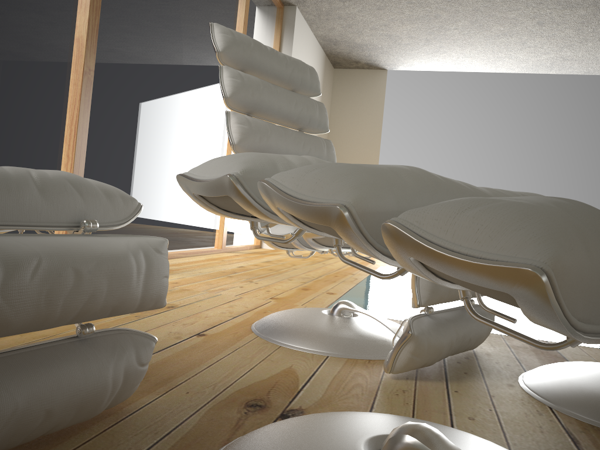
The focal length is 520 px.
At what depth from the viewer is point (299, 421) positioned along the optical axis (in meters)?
0.80

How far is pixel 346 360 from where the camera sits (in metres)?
1.35

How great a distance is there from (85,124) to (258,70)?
1076 mm

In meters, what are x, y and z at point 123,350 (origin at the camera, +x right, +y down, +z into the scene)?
(-0.28, 0.23, 0.83)

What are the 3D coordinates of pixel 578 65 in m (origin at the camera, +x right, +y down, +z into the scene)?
(3.29, -1.70, 6.15)

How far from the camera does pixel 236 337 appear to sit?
4.83ft

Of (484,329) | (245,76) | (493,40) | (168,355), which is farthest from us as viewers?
(493,40)

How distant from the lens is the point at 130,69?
9.21ft

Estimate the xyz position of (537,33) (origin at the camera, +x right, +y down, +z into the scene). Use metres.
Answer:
(2.42, -1.80, 5.30)

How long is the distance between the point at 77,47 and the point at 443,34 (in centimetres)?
426

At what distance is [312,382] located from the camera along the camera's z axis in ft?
3.73

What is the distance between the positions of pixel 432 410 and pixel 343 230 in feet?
2.50

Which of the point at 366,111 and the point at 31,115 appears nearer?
the point at 31,115

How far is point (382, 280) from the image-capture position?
329 centimetres

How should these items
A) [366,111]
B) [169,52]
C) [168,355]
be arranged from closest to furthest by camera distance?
[168,355] → [169,52] → [366,111]

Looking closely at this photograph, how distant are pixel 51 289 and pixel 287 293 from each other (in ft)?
5.87

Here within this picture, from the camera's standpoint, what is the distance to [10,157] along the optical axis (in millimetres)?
2066

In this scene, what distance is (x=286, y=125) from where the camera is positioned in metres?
1.92

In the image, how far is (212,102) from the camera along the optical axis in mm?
3852

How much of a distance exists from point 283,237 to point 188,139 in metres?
3.01

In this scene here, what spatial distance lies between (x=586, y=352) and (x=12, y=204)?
5.77ft

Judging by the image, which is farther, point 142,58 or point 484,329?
point 142,58

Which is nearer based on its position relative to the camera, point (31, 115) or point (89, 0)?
point (31, 115)
